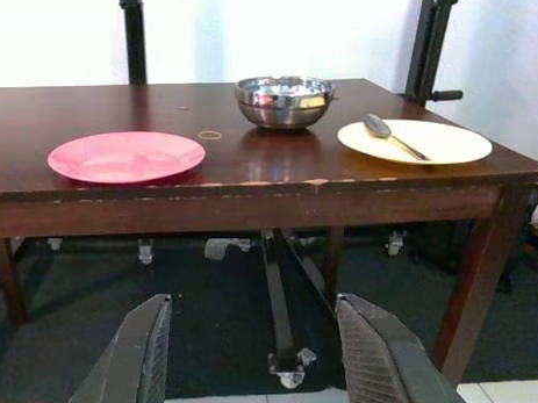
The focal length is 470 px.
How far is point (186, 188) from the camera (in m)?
0.56
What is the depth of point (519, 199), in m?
0.61
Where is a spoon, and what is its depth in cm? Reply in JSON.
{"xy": [377, 126], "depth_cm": 70.6}
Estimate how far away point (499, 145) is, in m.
0.67
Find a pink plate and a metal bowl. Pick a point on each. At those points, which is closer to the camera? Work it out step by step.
Pink plate: pixel (115, 158), depth ≈ 64.1 cm
Metal bowl: pixel (286, 102), depth ≈ 70.7 cm
Comparison: 64.1 < 70.7
Answer: pink plate
